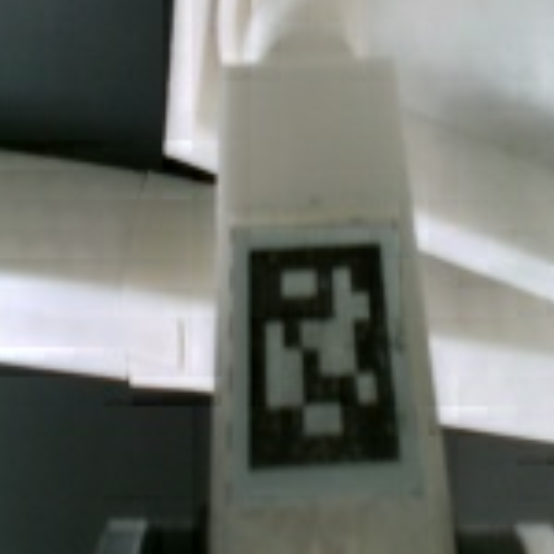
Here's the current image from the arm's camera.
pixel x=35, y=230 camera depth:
164 mm
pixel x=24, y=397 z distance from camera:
223 mm
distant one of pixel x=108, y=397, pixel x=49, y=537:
Pixel x=49, y=537
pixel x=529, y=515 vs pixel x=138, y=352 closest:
Pixel x=138, y=352
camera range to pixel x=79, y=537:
257 mm
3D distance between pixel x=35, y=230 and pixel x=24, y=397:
73 mm
